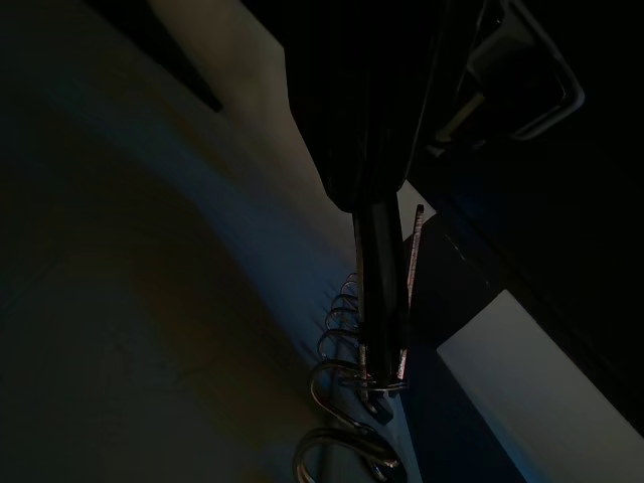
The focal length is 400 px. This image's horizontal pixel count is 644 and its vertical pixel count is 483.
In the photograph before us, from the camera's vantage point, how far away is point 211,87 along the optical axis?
33.24 inches

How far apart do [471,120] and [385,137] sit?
221 millimetres

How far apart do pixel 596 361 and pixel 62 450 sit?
38.30 inches

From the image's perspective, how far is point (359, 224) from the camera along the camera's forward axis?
0.091 m

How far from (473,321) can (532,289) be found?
0.132m

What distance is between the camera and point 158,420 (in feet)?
0.316

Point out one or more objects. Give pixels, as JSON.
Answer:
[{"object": "metal hooks", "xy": [340, 395]}]

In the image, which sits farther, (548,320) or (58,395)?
(548,320)

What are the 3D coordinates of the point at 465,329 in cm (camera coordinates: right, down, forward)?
(30.0, 17.3, 83.9)

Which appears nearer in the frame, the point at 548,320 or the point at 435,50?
the point at 435,50

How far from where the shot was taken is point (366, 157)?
3.00 inches

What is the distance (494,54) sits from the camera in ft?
0.797

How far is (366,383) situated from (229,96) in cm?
84.8

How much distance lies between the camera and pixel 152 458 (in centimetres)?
8.9

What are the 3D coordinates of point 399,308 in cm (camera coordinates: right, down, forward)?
(1.9, 1.5, 10.0)

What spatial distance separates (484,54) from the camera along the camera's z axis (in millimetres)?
242

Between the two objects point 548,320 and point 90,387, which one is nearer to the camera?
point 90,387

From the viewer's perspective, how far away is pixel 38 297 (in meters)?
0.101
